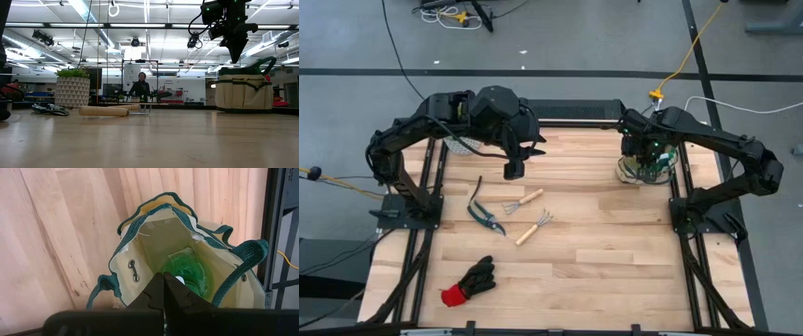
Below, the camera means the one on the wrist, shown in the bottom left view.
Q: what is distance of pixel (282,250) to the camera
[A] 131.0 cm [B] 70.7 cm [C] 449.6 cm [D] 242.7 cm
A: A
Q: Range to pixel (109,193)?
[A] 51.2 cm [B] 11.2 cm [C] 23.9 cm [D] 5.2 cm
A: C
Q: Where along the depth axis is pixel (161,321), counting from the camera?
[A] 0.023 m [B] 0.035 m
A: B
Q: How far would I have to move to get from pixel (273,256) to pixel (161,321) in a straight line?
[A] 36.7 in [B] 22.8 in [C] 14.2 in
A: C
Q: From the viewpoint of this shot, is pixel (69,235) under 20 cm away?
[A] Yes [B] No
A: B
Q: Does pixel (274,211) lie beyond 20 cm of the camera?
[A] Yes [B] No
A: A
